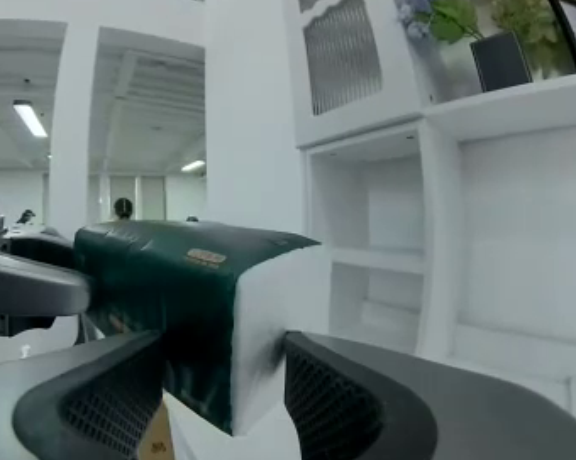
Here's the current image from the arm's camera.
Question: From the camera, how far is the surface at x=158, y=88? Round it. Spell it out.
Answer: Two hundred thirty-three centimetres

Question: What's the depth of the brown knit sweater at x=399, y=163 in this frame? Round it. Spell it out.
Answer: No brown knit sweater visible

Question: Any pack in view? Write 1 for yes and 0 for no.
Answer: 1

Question: What is the depth value of the surface at x=249, y=70? Round it. Spell it out.
Answer: One hundred seventeen centimetres

